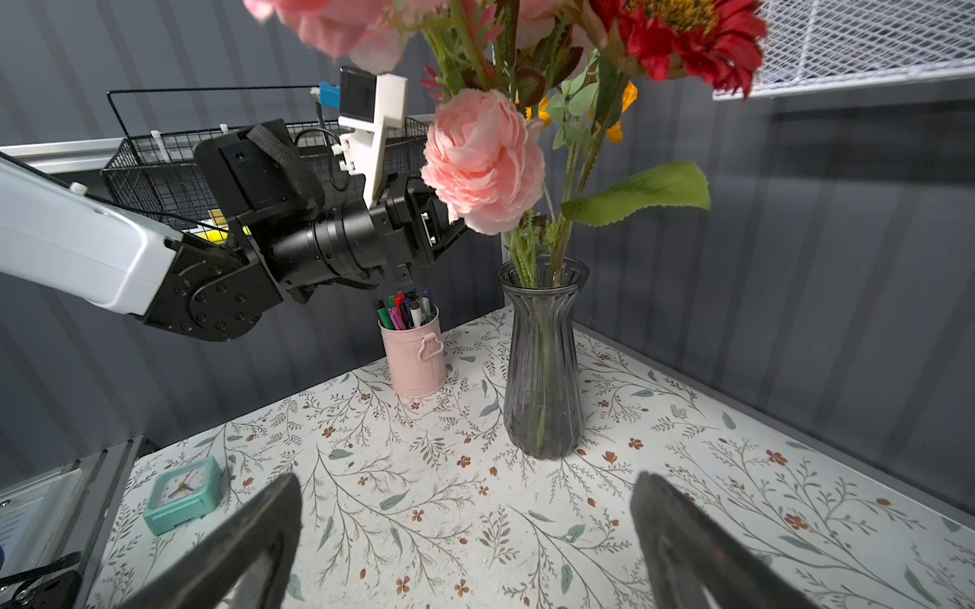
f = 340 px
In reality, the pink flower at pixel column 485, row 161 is 0.068 m wide.
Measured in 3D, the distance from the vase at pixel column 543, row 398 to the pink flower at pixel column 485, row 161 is 0.277 m.
